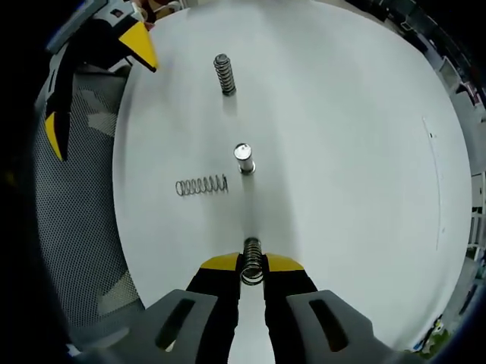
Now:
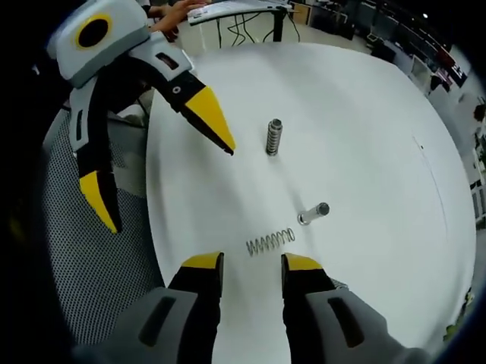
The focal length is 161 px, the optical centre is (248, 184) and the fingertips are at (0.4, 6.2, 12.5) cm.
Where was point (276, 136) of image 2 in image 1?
[224, 72]
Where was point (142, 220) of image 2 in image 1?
[110, 157]
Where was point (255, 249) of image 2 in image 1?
[186, 191]
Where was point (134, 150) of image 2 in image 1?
[114, 95]
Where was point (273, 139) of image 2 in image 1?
[223, 76]
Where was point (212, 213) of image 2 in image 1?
[159, 150]
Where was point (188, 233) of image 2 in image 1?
[138, 169]
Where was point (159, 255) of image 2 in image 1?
[115, 192]
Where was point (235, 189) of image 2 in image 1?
[183, 128]
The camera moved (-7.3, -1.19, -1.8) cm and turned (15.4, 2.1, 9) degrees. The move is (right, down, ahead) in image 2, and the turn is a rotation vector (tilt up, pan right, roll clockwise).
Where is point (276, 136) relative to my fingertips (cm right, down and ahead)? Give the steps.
In image 1: (224, 72)
Lens distortion: too large to triangulate
Depth ~ 17.1 cm
Right of the camera ~ 3.0 cm
Down from the camera ~ -5.4 cm
From the fingertips = (right, down, depth) - fingertips = (3.0, -5.4, 17.1) - (0.4, 6.2, 12.5) = (2.6, -11.6, 4.6) cm
Between the fingers? no
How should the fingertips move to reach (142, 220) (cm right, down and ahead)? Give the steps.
In image 1: (110, 157)
Lens distortion: too large to triangulate
Depth ~ 19.7 cm
Right of the camera ~ -15.8 cm
Down from the camera ~ 5.3 cm
From the fingertips = (right, down, depth) - fingertips = (-15.8, 5.3, 19.7) - (0.4, 6.2, 12.5) = (-16.2, -0.9, 7.2) cm
Between the fingers? no
